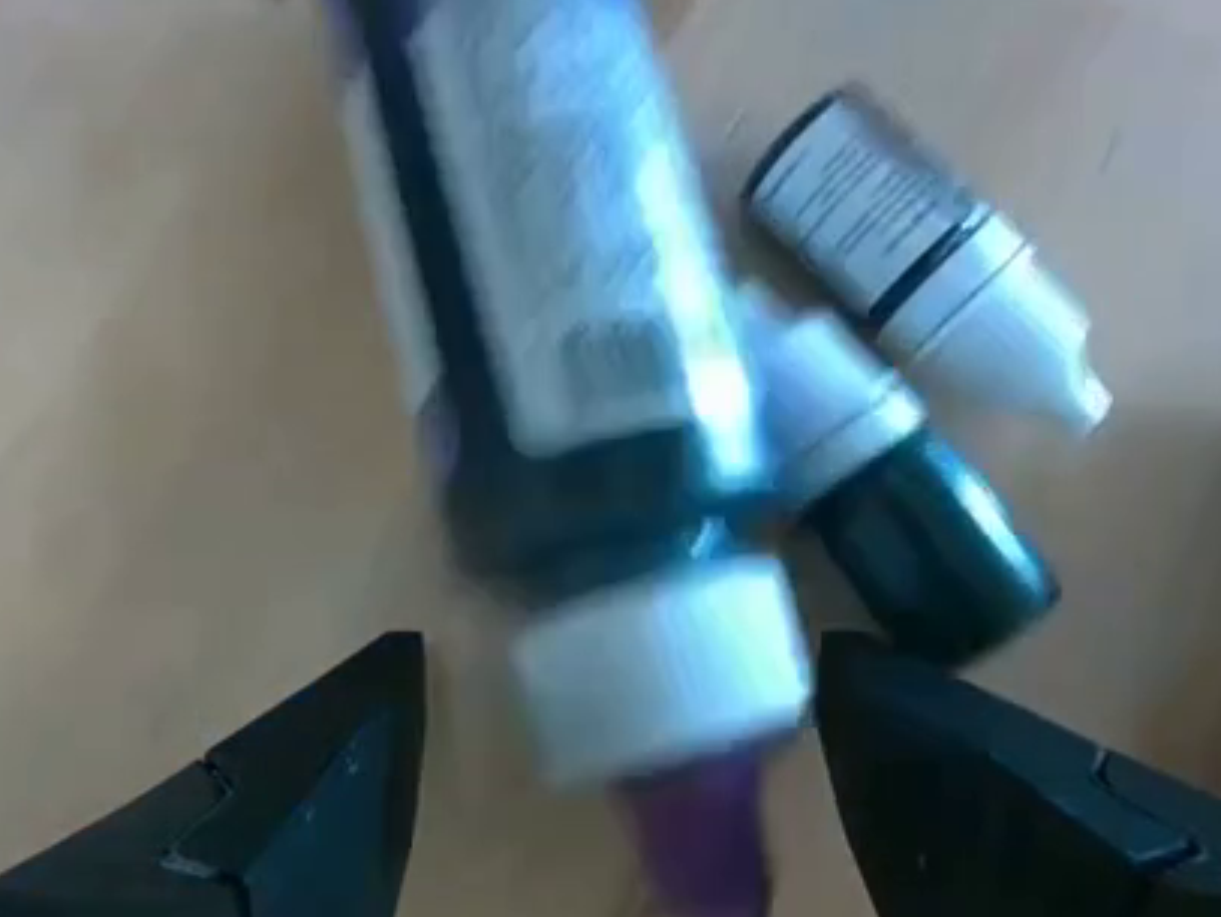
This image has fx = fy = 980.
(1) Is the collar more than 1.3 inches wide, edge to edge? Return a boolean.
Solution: False
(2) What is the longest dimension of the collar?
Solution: 1.0 inches
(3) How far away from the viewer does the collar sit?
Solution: 3.2 inches
